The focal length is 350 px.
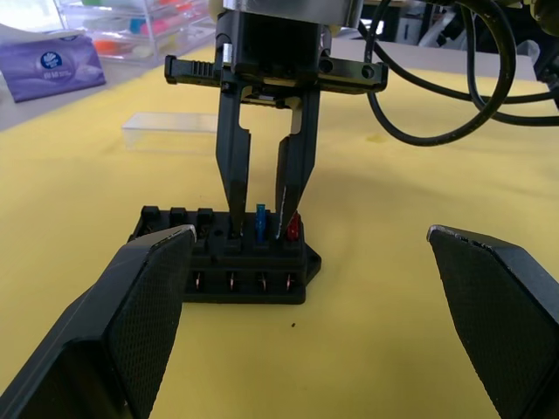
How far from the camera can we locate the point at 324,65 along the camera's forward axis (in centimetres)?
15.9

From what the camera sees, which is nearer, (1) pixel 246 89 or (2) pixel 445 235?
(2) pixel 445 235

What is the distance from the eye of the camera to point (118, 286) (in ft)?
0.211

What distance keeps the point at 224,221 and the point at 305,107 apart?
75 millimetres

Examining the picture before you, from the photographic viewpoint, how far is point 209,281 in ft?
0.577

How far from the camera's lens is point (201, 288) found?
0.176 m

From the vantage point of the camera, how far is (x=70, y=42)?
0.456 m

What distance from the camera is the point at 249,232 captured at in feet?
0.605

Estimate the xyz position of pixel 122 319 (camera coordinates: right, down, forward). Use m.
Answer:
(-0.027, 0.020, 0.060)

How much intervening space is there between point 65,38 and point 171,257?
1.653 ft

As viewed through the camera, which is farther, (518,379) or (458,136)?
(458,136)

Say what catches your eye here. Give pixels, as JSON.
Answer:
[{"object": "clear cover", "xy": [170, 131]}]

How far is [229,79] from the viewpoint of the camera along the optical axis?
157mm

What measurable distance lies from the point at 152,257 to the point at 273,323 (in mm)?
110

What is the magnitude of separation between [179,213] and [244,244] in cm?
4.1

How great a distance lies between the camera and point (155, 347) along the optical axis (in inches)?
2.88

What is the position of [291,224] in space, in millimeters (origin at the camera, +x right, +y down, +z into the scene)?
(8, 10, 181)
